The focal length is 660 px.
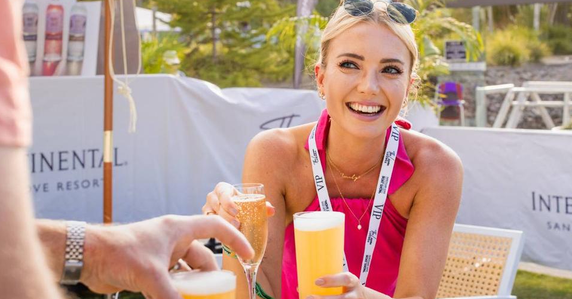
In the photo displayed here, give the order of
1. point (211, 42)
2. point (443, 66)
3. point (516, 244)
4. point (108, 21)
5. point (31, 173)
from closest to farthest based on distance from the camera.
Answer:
point (516, 244)
point (108, 21)
point (31, 173)
point (443, 66)
point (211, 42)

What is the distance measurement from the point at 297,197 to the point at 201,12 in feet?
53.8

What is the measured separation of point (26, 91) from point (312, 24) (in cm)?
978

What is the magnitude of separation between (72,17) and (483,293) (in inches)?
207

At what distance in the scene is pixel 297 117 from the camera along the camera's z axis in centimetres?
679

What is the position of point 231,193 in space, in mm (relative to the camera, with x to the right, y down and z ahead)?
(-149, 119, 1817)

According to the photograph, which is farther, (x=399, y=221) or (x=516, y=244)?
(x=516, y=244)

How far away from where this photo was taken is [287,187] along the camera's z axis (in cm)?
252

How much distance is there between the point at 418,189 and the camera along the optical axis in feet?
7.99

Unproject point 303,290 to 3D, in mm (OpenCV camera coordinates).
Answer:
(45, 357, 1683)

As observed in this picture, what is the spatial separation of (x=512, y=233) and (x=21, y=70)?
105 inches

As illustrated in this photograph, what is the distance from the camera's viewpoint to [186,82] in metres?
6.49

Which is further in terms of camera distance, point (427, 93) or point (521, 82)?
point (521, 82)

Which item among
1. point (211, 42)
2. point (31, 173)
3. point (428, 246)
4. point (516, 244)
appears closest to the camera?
point (428, 246)

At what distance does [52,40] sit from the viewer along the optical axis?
6.62 metres

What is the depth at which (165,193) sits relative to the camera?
651 centimetres

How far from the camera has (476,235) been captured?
3.19m

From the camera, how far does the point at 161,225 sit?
1.01 m

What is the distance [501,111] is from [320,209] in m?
10.6

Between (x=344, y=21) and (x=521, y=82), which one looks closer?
(x=344, y=21)

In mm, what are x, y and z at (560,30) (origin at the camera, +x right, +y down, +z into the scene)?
(10368, -4485, 24980)

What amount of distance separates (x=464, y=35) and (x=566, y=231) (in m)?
6.38

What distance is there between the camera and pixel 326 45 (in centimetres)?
258
